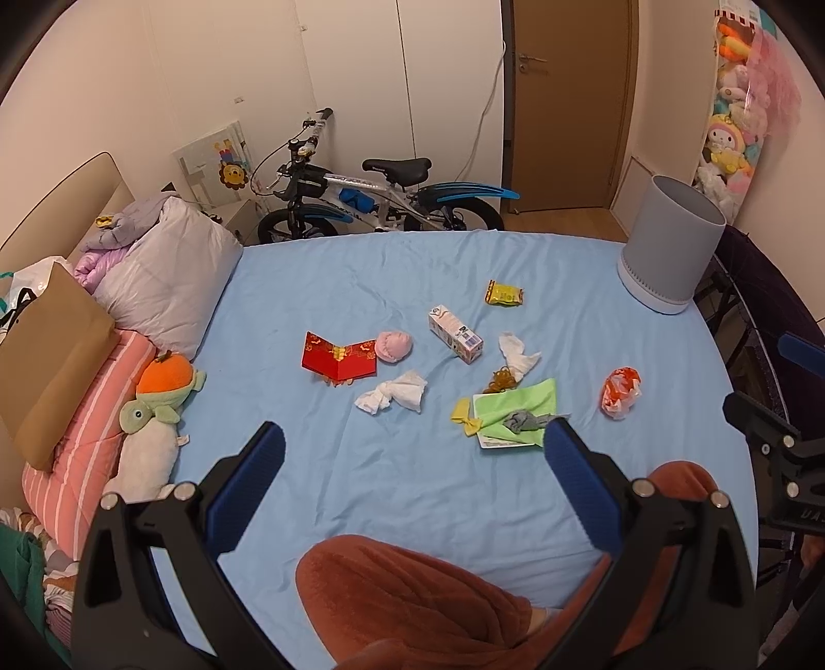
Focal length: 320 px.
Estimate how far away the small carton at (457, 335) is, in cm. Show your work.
Physical span ≈ 13.1 cm
Endpoints: (431, 310), (478, 355)
Span in the image = √((478 − 431)² + (355 − 310)²) = 65 px
Distance from the camera = focal length × physical span / span in the image = 320 × 13.1 / 65 = 64.5 cm
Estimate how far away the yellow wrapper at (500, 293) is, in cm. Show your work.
Physical span ≈ 8.5 cm
Endpoints: (486, 290), (522, 300)
Span in the image = √((522 − 486)² + (300 − 290)²) = 37 px
Distance from the camera = focal length × physical span / span in the image = 320 × 8.5 / 37 = 73.5 cm
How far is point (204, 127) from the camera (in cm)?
107.1
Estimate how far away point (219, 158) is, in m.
1.156
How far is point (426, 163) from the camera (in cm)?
101.8
